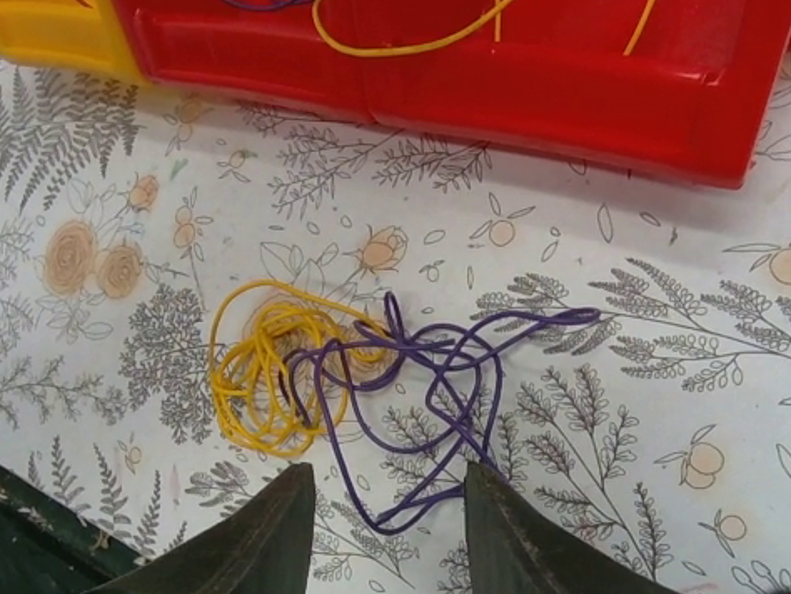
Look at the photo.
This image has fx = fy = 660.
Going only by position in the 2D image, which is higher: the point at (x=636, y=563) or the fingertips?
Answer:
the fingertips
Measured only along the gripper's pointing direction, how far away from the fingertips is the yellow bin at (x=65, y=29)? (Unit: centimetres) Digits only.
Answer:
23.2
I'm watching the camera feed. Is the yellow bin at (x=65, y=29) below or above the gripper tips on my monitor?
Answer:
above
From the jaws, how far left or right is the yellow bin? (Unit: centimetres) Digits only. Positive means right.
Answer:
-14.8
